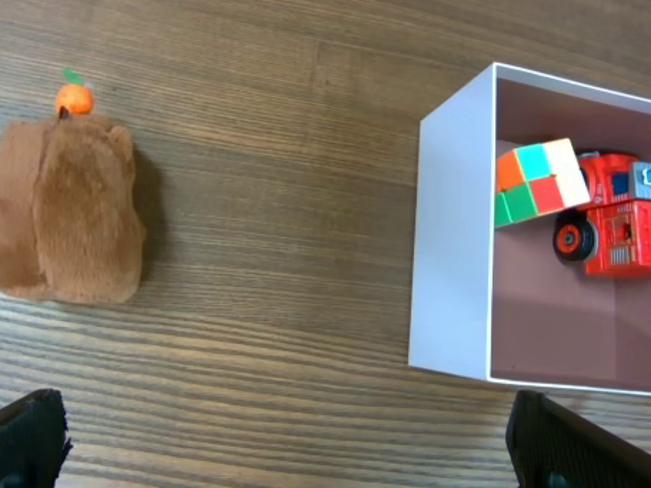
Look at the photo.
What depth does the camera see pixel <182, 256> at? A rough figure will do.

around 31 centimetres

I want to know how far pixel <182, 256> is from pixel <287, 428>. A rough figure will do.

around 14 centimetres

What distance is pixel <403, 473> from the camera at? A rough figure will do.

around 33 centimetres

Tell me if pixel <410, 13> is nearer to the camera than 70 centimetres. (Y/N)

Y

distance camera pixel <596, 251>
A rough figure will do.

around 37 centimetres

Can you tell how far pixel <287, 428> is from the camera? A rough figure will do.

around 31 centimetres

